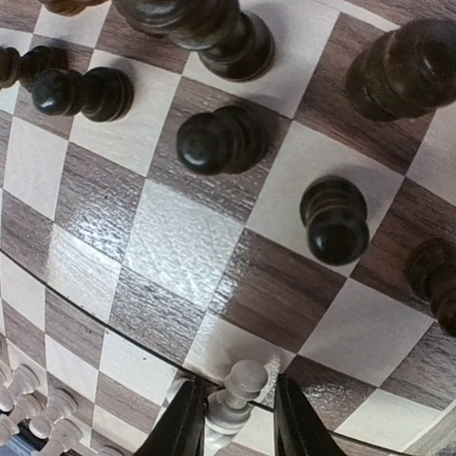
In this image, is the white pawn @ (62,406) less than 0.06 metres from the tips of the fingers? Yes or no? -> no
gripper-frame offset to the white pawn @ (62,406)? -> left by 0.089 metres, down by 0.050 metres and forward by 0.017 metres
